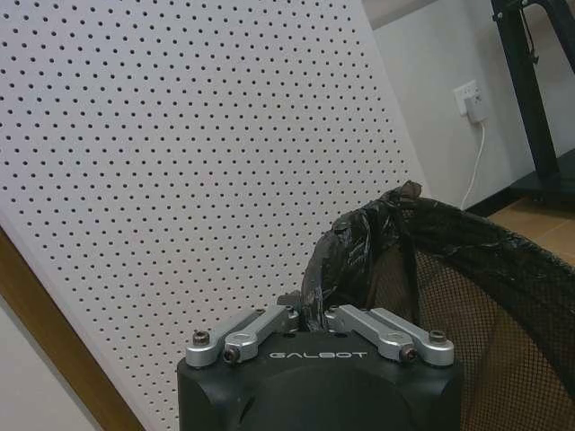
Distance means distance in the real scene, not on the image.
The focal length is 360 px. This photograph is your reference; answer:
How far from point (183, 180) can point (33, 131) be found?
0.579 ft

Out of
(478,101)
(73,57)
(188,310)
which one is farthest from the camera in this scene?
(478,101)

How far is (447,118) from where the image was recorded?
109.9 cm

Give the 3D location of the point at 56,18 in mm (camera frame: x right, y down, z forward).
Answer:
(-261, -229, 394)

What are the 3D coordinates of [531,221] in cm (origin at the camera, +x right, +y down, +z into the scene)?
(72.6, -0.2, 105.0)

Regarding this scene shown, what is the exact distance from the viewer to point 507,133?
1150 mm

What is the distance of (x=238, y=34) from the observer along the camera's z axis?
1.438 feet

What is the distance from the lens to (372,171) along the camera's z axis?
1.671 ft

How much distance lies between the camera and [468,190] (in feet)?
3.805

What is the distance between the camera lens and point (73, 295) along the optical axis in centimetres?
44.8

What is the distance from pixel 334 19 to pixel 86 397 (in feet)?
2.120

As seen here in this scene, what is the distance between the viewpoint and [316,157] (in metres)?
0.487

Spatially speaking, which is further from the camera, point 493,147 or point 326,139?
point 493,147

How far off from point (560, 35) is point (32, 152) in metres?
1.102

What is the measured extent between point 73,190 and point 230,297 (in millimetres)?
240

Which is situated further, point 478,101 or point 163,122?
point 478,101

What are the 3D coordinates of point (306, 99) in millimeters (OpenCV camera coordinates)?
(24, -163, 470)

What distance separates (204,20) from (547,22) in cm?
120.2

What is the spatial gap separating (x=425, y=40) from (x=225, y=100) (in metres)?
0.853

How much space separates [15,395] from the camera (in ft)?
1.613

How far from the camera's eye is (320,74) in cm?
46.9

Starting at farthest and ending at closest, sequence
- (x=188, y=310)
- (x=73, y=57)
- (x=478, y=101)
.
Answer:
(x=478, y=101)
(x=188, y=310)
(x=73, y=57)
